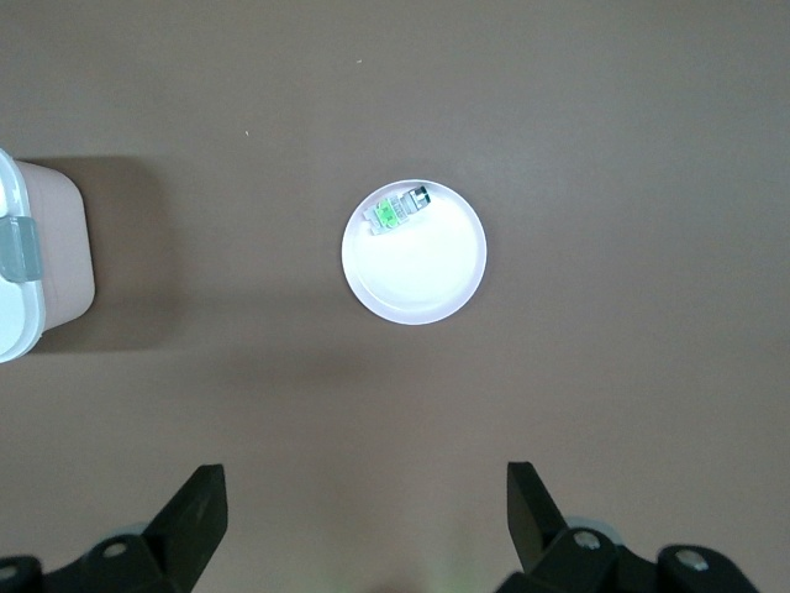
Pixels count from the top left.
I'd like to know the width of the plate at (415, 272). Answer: about 18.5 centimetres
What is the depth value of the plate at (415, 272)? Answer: about 63.0 centimetres
